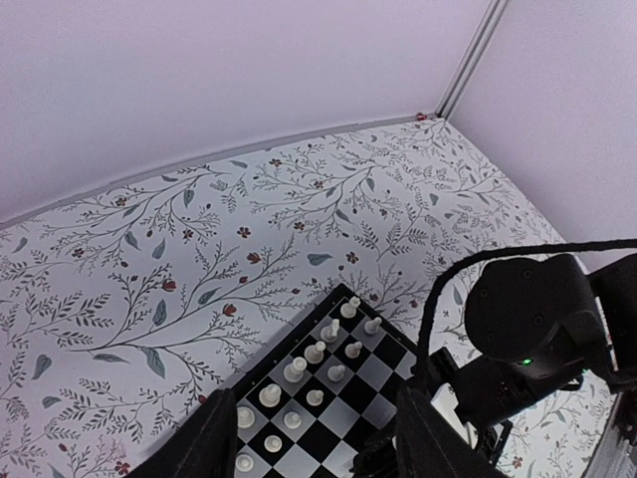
Q1. Does the spot at 219,85 appear closer to the camera than the spot at 308,413 in this picture?
A1. No.

Q2. Camera-to-spot at 465,57 range?
A2. 69.4 cm.

Q3. Which would the camera see as farther away: the spot at 331,400 or the spot at 177,285?
A3. The spot at 177,285.

